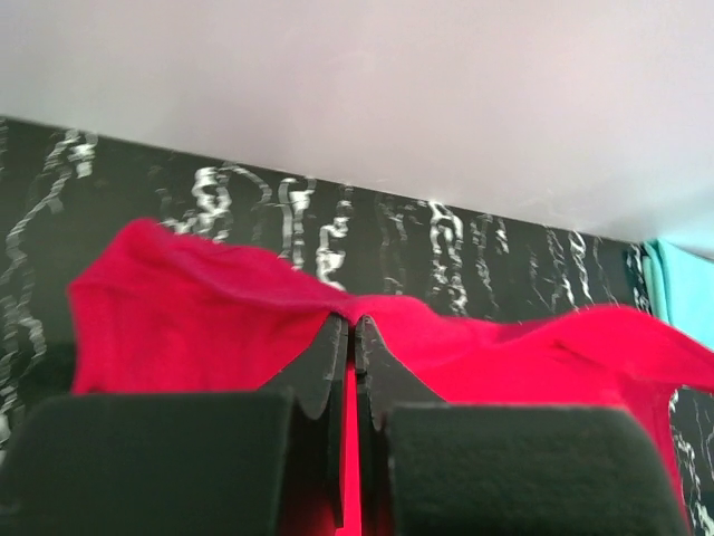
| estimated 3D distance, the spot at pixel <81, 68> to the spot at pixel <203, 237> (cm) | 13.0 |
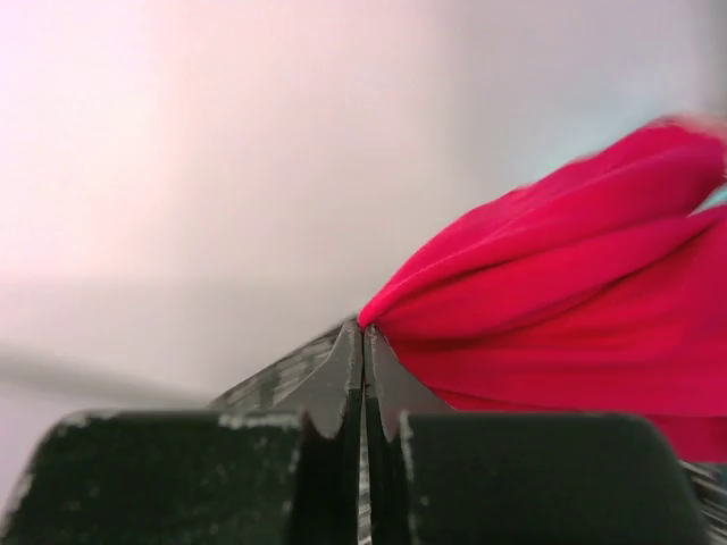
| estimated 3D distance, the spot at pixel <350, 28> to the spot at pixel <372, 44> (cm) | 3.0 |
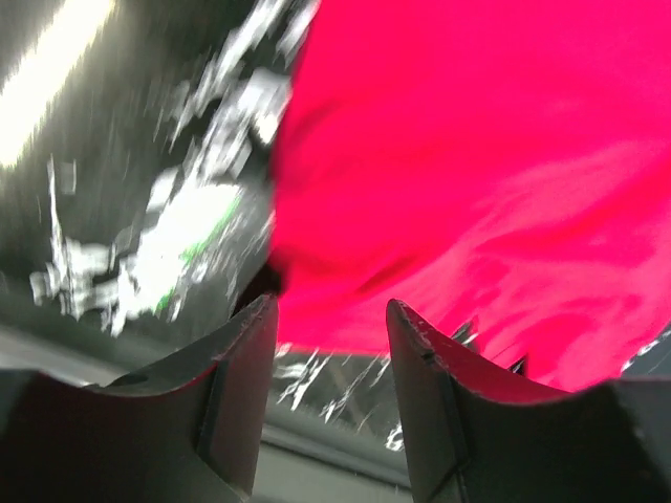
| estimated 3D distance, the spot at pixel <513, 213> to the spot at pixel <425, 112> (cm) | 9.7 |
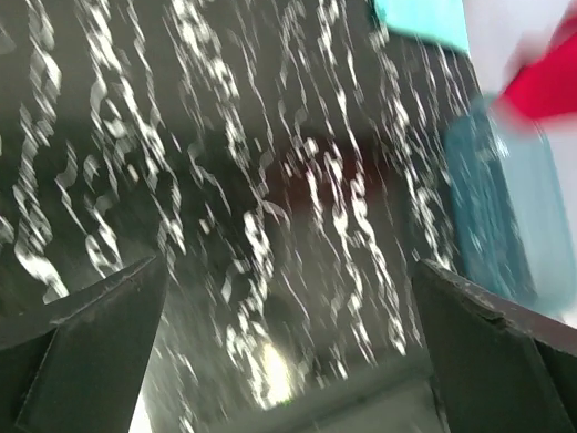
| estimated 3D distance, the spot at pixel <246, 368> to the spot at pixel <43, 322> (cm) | 39.4 |
